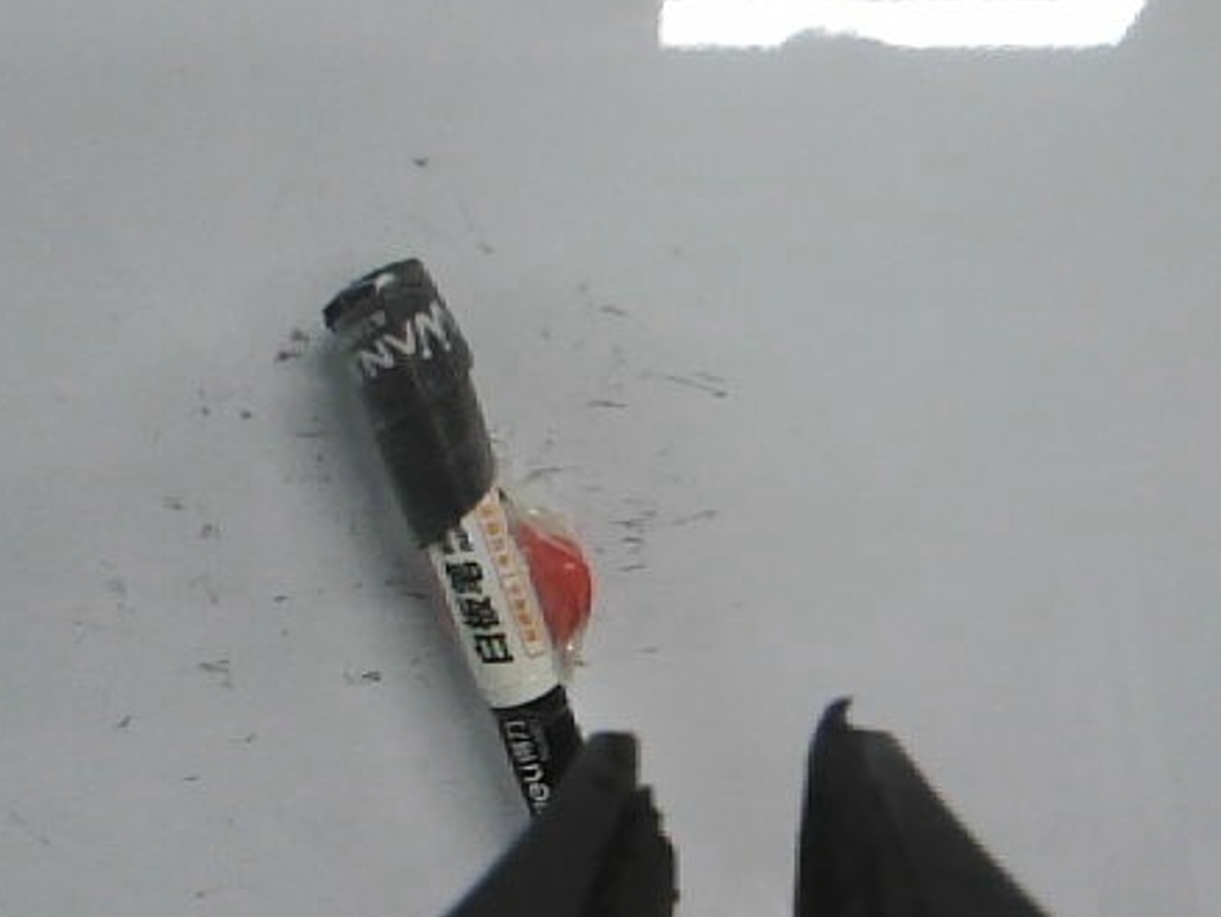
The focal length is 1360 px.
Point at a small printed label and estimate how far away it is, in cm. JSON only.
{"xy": [478, 561], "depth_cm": 24.6}
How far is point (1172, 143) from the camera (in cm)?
26.5
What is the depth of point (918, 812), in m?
0.097
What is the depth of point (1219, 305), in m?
0.276
